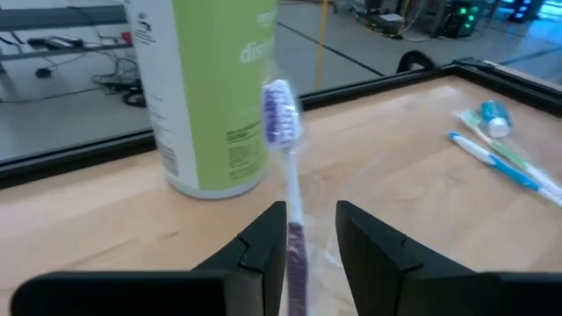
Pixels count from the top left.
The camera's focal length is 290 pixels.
[request] From the wrist cam's point of view, where is the purple-bristled brush at (283, 123) relative to the gripper's aim, horizontally and vertically? Tell me briefly.
[reply] Roughly 1.0 centimeters left and 3.0 centimeters up.
[request] In the direction the gripper is pointing, how far off is the purple-bristled brush at (283, 123)? Tell me briefly.
[reply] 2.0 centimeters in the pointing direction.
